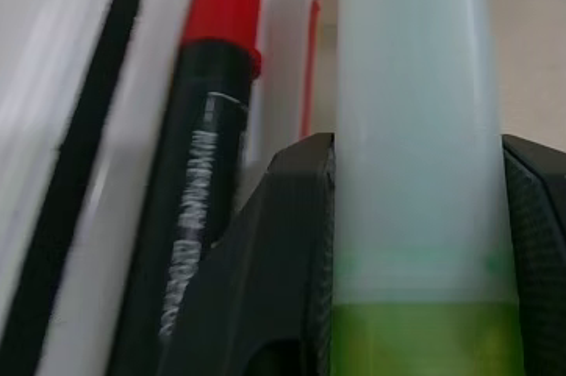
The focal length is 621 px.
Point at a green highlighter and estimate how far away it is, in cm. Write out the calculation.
Location: (413, 207)
Edges: (337, 175), (504, 175)
Span in the image = 504 - 337 = 167 px
Real span ≈ 2.3 cm
Depth = focal length × real span / span in the image = 621 × 2.3 / 167 = 8.6 cm
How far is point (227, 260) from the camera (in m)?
0.066
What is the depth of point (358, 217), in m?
0.083
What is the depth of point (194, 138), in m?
0.133
